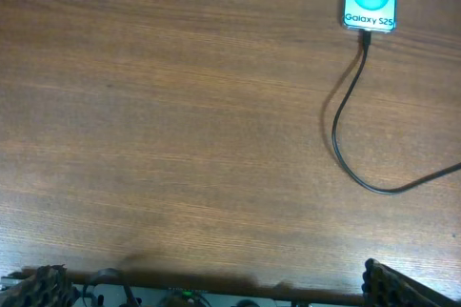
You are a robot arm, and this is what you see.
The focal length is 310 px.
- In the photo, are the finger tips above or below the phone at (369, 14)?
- Below
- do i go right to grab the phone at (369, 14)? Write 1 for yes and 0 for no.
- 1
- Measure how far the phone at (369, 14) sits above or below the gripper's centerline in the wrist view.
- Up: 0.081m
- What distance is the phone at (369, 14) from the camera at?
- 0.401m
